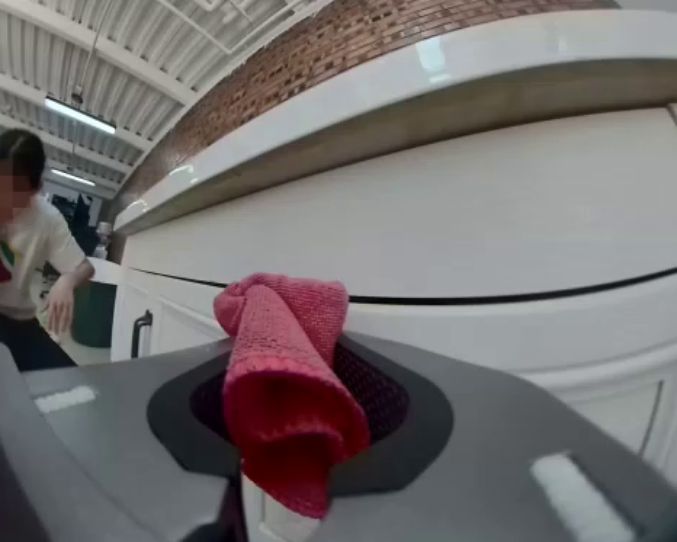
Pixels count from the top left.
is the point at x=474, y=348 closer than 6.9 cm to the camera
No
